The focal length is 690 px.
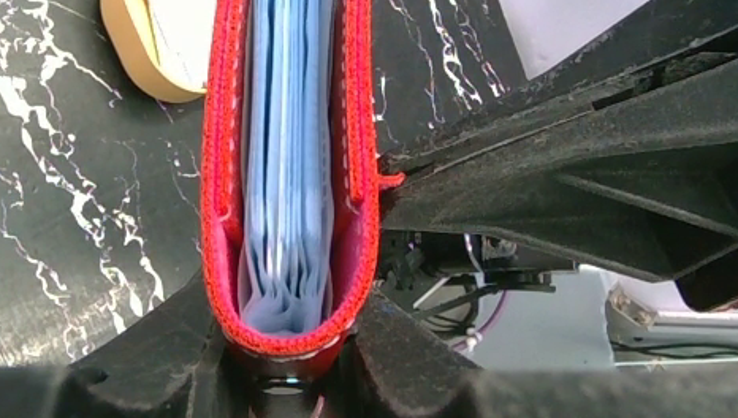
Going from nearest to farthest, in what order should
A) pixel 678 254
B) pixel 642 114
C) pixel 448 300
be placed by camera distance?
pixel 642 114
pixel 678 254
pixel 448 300

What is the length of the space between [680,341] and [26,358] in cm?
69.6

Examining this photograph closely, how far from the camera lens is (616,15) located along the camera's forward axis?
0.716 m

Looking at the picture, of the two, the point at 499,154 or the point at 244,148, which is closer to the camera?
the point at 244,148

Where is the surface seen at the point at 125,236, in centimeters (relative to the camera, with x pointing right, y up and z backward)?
(-15.2, -1.7, -41.6)

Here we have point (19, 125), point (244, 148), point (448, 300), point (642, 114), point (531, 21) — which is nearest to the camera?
point (244, 148)

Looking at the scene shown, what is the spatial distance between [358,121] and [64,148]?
356mm

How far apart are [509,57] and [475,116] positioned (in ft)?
2.095

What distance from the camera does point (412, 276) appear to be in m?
0.571

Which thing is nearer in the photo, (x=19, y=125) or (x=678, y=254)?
(x=678, y=254)

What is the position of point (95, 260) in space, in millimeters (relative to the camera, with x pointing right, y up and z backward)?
(-165, -31, -401)

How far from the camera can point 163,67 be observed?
437mm

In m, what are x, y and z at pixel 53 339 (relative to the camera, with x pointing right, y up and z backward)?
(-0.181, -0.075, -0.380)

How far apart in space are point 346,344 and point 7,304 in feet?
1.113

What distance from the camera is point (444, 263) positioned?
57.6cm

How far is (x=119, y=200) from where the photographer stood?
41.6cm

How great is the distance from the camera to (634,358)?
2.781 ft

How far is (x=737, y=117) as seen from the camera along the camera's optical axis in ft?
0.409

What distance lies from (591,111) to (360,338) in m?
0.070

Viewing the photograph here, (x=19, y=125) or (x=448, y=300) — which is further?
(x=448, y=300)

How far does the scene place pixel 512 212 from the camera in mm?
156

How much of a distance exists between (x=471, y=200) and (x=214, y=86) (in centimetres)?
7.3

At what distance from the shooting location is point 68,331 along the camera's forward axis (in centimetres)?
38.6
